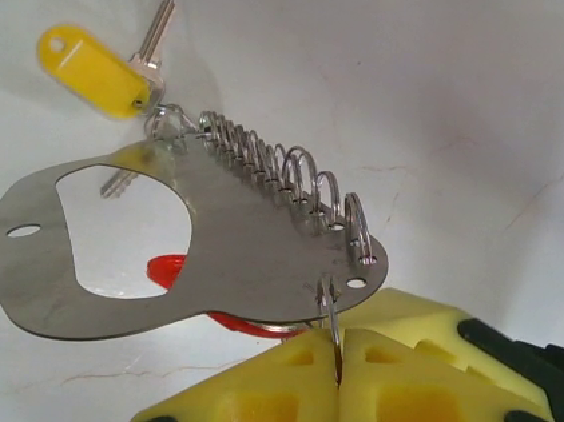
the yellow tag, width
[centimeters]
2.2cm
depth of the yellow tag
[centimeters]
21.3cm
